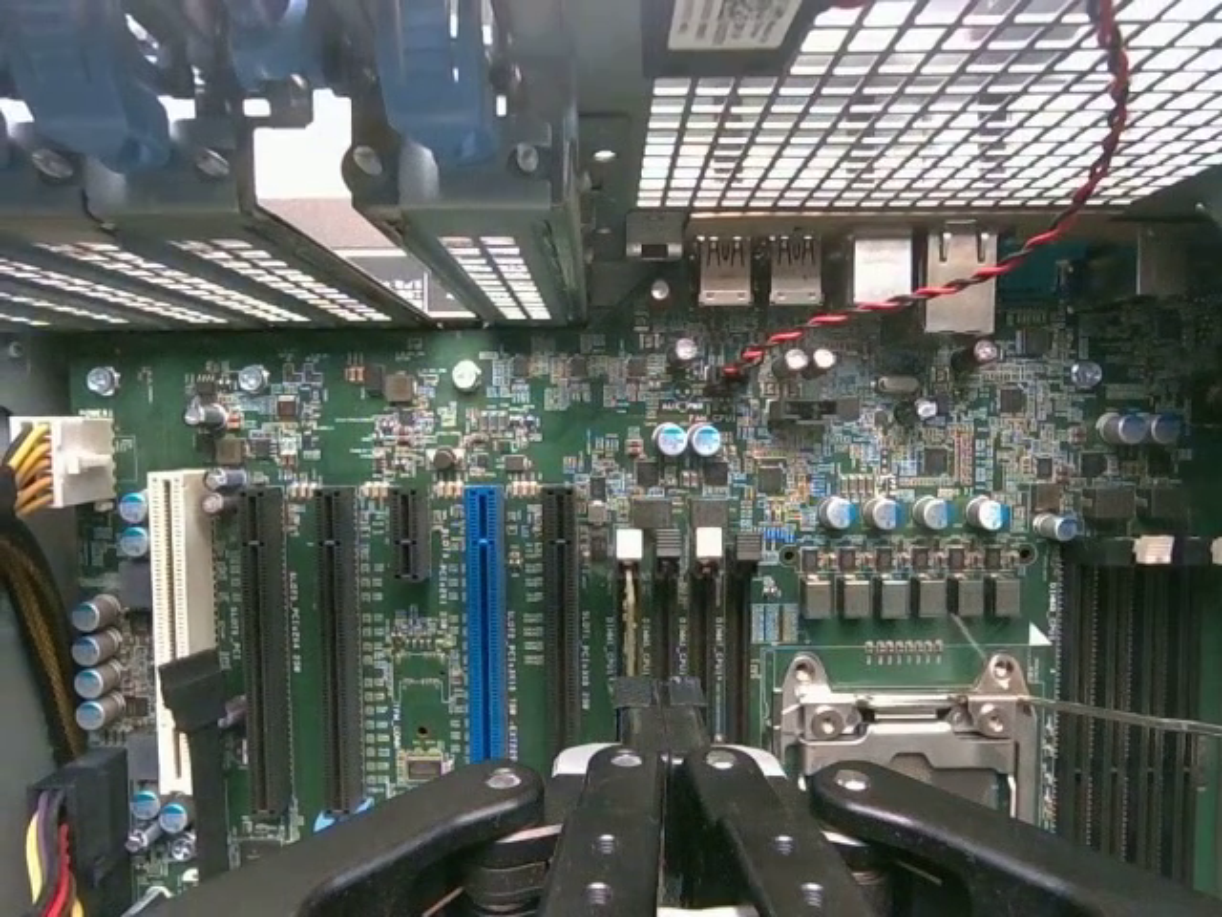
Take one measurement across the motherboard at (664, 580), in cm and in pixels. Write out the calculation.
True size ≈ 28.5 cm
Edge pixels: (102, 607), (1168, 556)
Size in the image = √((1168 − 102)² + (607 − 556)²) = 1067 px
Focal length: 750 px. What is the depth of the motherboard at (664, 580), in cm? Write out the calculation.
Distance = focal length × true size / size in the image = 750 × 28.5 / 1067 = 20.0 cm
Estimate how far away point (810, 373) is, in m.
0.201
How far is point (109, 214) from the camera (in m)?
0.098
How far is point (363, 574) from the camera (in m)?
0.210
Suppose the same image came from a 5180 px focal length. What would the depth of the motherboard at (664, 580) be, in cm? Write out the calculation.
Distance = focal length × true size / size in the image = 5180 × 28.5 / 1067 = 138.4 cm
